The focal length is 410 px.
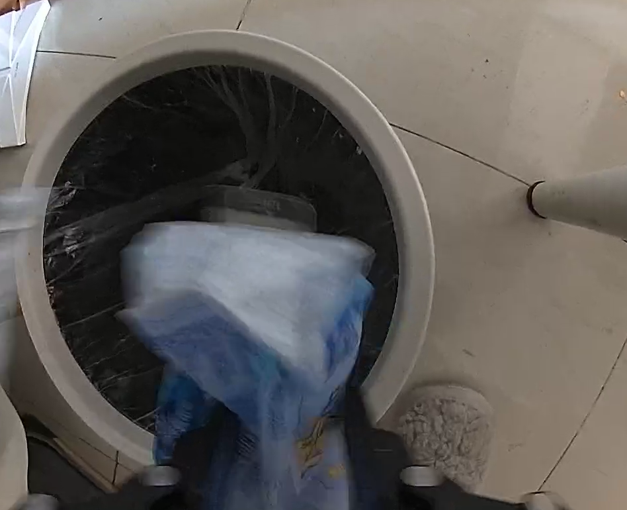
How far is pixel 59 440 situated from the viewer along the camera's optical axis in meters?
0.565

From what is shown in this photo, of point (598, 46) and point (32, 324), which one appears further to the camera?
point (598, 46)

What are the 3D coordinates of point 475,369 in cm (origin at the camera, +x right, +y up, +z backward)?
(19.1, -13.0, -43.7)

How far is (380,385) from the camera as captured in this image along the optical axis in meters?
0.184

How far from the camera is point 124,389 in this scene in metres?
0.248

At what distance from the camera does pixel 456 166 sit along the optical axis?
42.1 centimetres

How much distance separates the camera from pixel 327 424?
0.343ft

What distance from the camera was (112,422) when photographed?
8.72 inches

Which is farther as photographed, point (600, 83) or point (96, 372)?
point (600, 83)

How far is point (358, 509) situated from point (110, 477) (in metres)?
0.672

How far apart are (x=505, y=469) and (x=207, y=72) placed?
0.541m

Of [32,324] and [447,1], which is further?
[447,1]

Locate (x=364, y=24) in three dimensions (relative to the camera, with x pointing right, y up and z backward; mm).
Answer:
(63, 270, -422)

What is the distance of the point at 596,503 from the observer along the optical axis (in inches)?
16.31

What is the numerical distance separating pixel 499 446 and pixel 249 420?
1.529ft

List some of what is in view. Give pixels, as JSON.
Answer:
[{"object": "blue-white wrapper", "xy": [256, 338]}]

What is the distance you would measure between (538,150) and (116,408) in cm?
47.4

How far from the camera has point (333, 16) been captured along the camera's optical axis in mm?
427
